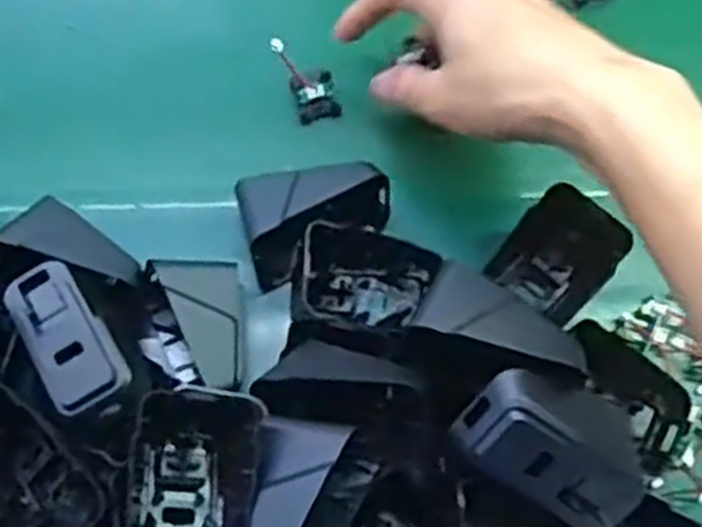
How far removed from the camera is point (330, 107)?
0.477m

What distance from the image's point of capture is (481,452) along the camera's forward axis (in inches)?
13.29

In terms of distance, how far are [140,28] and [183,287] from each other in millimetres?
195

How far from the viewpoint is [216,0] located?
20.20 inches

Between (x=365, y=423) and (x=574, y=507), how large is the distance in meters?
0.087

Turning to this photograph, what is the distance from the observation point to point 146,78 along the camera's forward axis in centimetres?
52.0

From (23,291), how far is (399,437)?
16.7 cm

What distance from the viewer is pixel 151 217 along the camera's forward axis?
0.464 meters

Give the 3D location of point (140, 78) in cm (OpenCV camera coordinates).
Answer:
(-11.8, -10.1, 52.1)

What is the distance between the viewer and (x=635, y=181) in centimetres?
32.2

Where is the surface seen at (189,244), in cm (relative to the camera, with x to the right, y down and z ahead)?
(-8.1, -0.8, 45.8)

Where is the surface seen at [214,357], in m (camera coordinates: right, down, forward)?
(-0.057, 0.040, 0.382)

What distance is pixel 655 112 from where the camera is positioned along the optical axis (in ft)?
1.088

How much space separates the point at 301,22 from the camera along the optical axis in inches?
20.02

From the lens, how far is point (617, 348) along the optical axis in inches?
16.66
